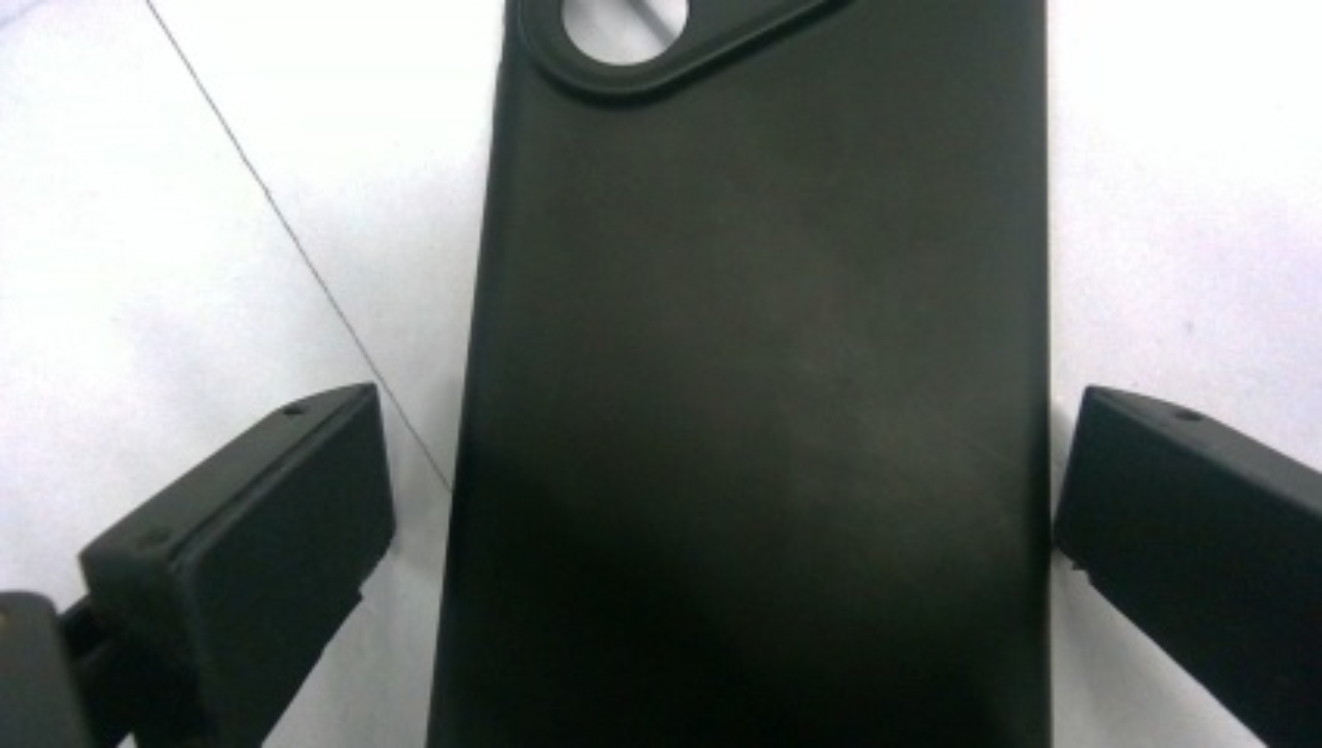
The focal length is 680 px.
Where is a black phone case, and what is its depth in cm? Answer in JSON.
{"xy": [746, 571], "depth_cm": 8.5}
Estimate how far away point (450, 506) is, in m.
0.097
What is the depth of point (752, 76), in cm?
10.0
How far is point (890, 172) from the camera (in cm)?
9.8
